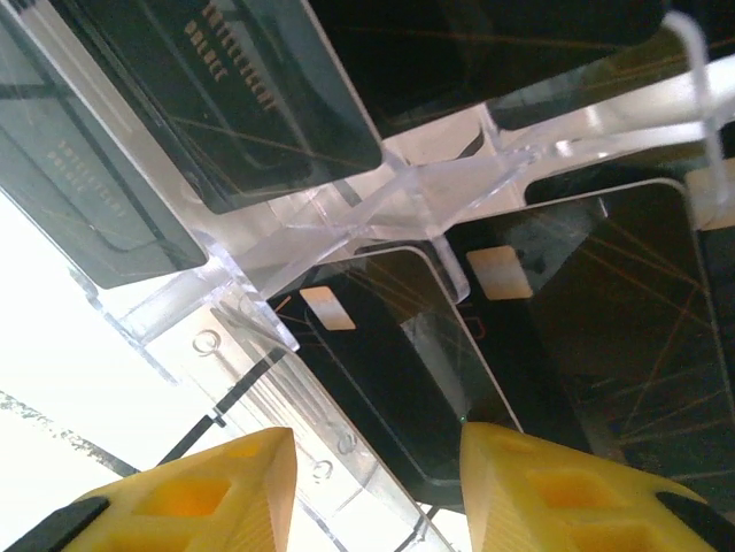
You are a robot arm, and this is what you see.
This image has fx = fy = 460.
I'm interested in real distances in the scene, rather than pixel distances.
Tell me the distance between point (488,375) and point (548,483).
approx 0.021 m
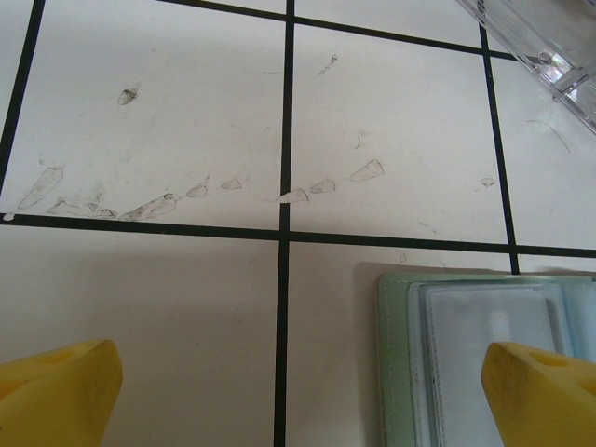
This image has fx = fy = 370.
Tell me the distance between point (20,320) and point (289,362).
approx 0.088 m
